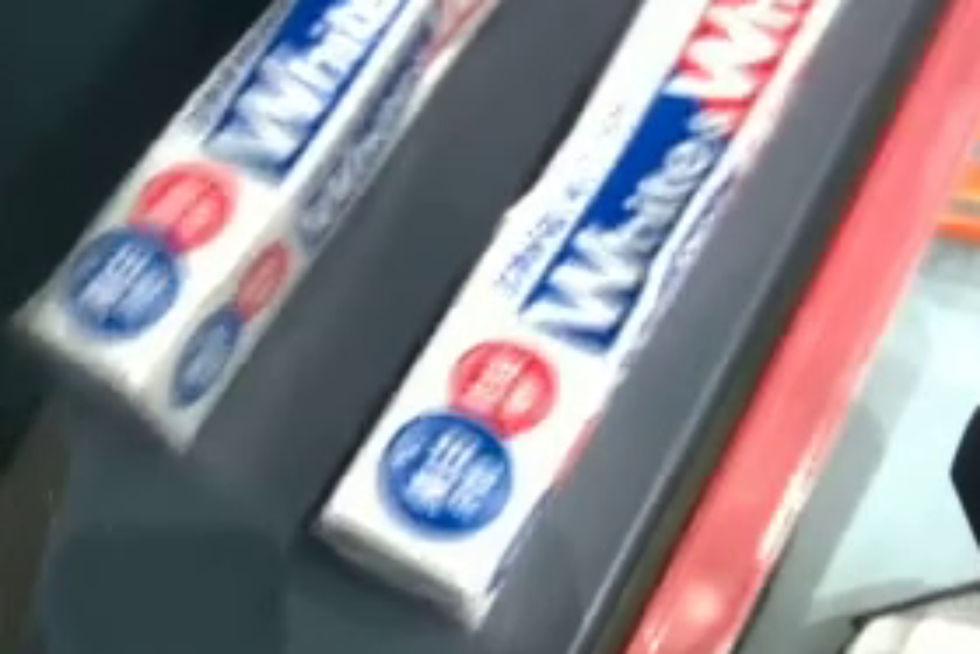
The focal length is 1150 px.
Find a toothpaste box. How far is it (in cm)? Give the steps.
Position in the image: (470, 449)
Endpoints: (553, 162), (697, 248)
Size in the image = sqrt((697 - 553)^2 + (248 - 162)^2) = 168 px
Real size: about 3.9 cm
Depth = focal length * real size / size in the image = 1150 * 3.9 / 168 = 26.7 cm
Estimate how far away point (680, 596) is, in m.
0.284
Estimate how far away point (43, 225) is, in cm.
32.0
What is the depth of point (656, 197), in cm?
26.5
